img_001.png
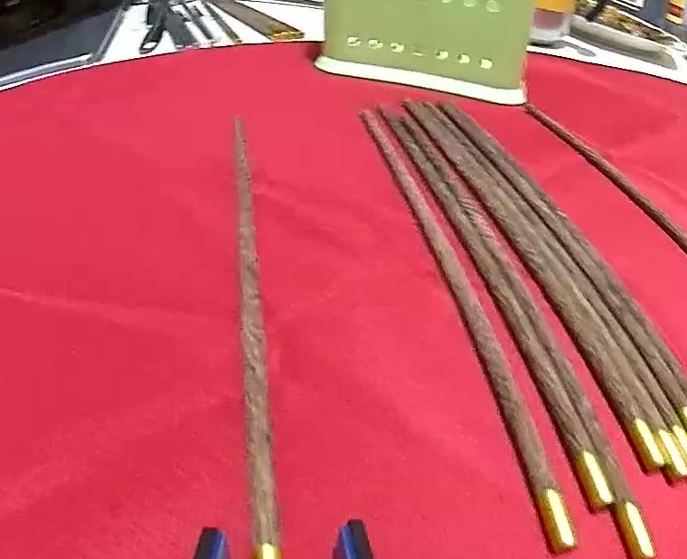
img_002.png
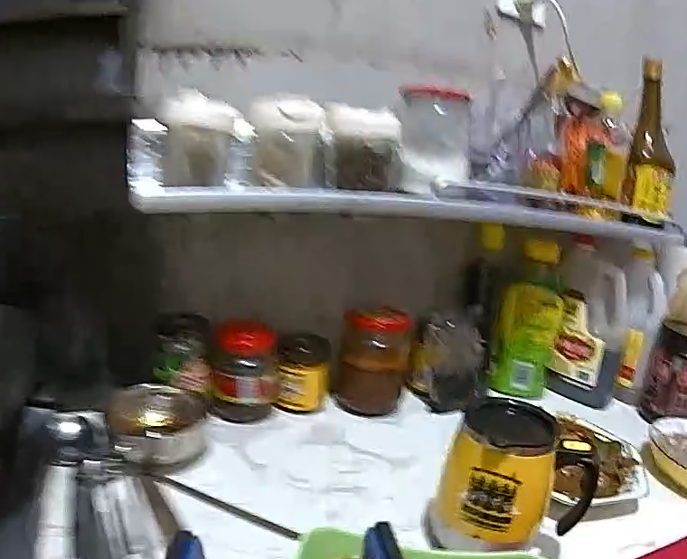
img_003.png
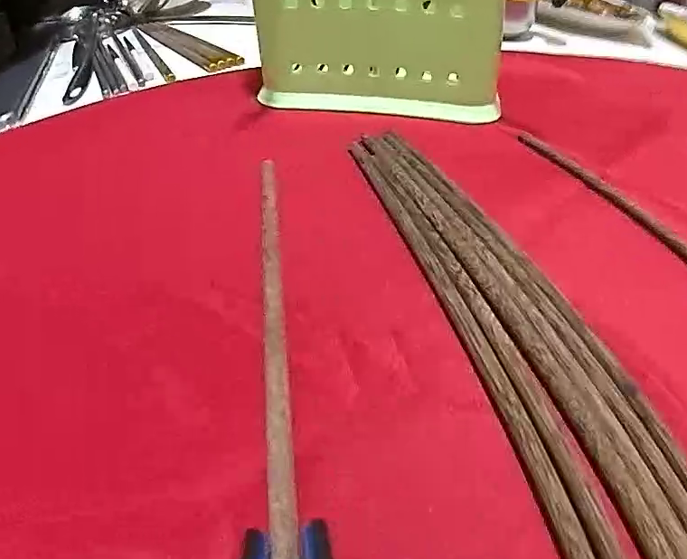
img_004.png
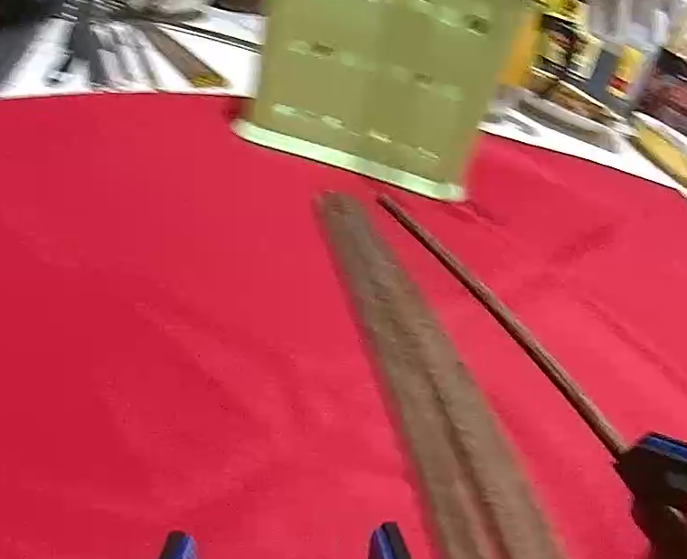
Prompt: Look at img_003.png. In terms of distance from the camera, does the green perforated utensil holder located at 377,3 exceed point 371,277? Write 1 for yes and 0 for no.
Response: 1

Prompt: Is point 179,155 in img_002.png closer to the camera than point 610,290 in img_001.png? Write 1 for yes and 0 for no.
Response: 0

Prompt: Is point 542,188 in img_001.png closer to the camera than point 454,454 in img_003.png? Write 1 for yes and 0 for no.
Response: 0

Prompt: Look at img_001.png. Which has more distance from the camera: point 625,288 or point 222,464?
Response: point 625,288

